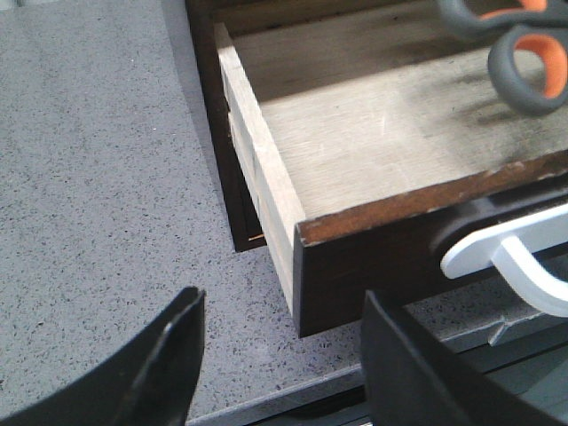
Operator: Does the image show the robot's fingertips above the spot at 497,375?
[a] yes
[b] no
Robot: a
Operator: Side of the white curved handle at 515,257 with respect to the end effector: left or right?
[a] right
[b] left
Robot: a
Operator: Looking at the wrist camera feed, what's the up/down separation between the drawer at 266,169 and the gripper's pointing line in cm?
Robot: up 2 centimeters
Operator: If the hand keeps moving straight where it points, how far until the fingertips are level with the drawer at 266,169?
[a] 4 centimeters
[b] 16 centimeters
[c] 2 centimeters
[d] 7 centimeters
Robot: d
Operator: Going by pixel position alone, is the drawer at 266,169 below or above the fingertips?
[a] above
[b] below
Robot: a
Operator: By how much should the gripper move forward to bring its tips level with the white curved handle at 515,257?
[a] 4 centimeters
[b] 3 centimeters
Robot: a
